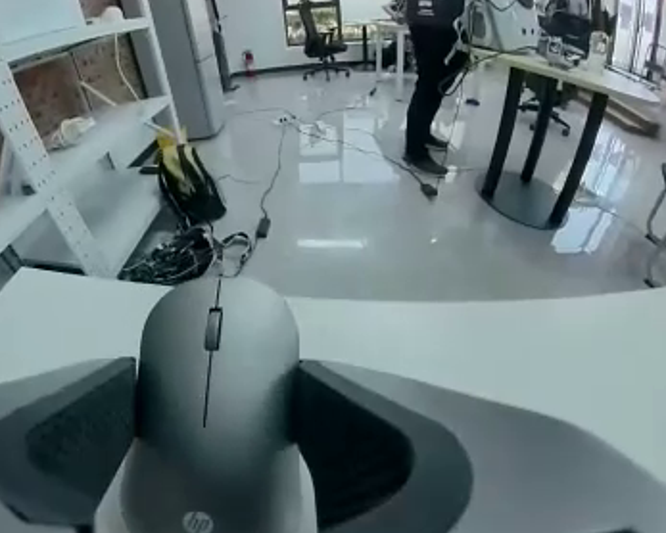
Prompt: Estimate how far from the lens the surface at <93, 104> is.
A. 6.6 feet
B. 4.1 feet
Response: B

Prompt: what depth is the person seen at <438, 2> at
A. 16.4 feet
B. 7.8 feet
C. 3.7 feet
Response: C

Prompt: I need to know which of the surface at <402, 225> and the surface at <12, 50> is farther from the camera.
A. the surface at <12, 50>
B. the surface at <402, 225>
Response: B

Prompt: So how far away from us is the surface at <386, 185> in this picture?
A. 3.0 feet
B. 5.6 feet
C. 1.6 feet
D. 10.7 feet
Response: B

